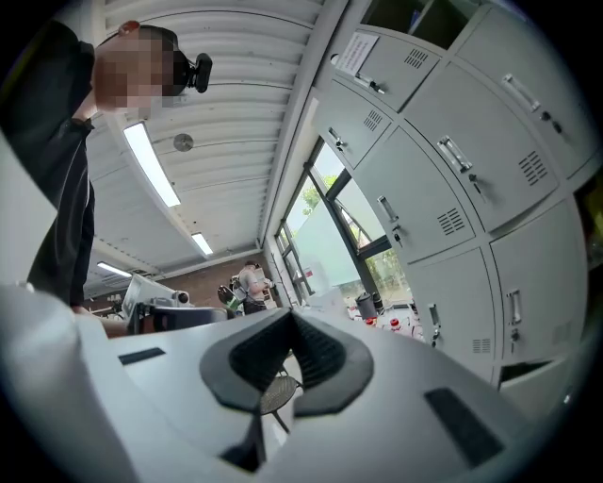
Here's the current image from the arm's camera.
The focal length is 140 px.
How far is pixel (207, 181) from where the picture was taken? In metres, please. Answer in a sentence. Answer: That's 1.97m.
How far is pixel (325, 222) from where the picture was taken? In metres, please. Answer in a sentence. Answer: That's 2.14m.
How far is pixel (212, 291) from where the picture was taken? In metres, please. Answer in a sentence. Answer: That's 4.08m.
